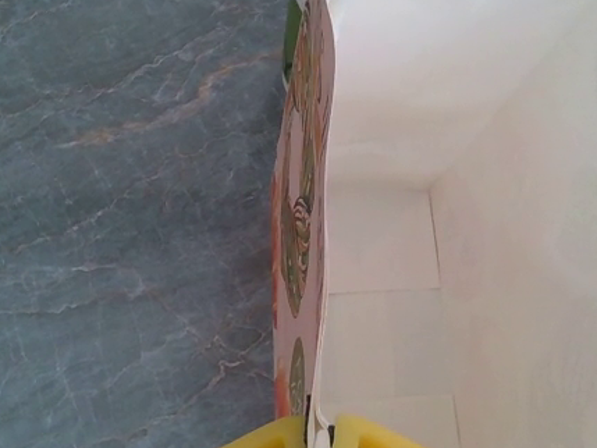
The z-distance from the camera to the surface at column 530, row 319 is 22.9 centimetres.
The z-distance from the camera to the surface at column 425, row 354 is 30.8 centimetres.
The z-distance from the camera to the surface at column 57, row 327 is 31.1 centimetres.
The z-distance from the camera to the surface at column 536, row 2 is 19.3 centimetres.
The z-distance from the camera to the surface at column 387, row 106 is 25.6 centimetres.
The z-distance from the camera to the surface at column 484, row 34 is 20.8 centimetres.
